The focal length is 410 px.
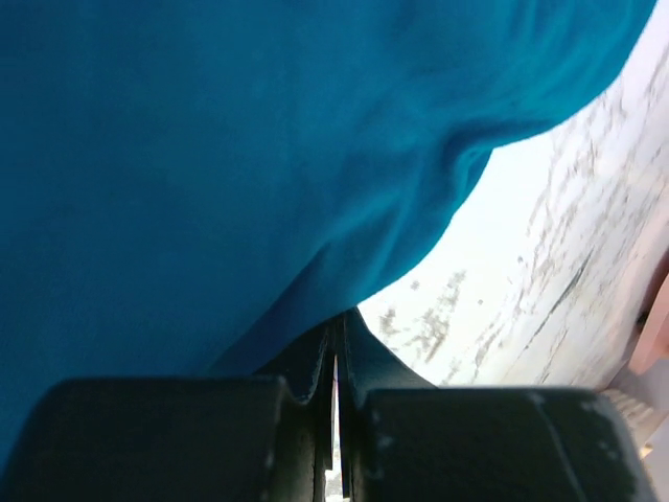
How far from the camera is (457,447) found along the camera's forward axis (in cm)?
3.1

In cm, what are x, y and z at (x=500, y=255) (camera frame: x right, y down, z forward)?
(8.3, 0.2, 21.2)

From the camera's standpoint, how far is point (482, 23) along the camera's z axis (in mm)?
121

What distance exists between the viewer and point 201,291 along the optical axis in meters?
0.117

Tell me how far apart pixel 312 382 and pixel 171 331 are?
5.9cm

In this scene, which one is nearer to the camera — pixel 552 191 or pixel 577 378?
pixel 552 191

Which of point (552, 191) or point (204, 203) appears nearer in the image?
point (204, 203)

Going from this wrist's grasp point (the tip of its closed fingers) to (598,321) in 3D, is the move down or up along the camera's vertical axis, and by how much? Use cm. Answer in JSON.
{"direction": "down", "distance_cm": 5.3}

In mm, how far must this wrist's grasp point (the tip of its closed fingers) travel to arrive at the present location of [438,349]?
102

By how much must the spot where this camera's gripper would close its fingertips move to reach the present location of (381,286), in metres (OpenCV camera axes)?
(0.017, -0.006, 0.006)

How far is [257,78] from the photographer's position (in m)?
0.097

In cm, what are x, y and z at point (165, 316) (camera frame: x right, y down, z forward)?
(-4.9, 1.8, 11.3)

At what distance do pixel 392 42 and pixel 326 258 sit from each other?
0.221ft

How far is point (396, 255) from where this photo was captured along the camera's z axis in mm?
152

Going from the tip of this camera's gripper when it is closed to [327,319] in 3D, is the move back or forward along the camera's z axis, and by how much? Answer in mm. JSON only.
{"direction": "back", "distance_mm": 30}

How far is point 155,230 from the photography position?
10.1cm

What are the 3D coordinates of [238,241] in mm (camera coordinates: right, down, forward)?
(-29, -3, 116)

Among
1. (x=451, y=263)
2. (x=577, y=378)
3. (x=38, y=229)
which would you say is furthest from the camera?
(x=577, y=378)

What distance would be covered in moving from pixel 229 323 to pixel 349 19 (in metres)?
0.092

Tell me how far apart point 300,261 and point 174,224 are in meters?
0.041

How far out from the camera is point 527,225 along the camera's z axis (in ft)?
0.696

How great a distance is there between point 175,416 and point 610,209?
0.313m

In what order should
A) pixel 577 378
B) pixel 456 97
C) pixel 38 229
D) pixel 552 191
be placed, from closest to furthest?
1. pixel 38 229
2. pixel 456 97
3. pixel 552 191
4. pixel 577 378

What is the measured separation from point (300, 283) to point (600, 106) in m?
0.171

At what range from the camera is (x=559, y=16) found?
13.9cm

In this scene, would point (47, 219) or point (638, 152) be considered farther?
point (638, 152)

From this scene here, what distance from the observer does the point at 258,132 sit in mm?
104
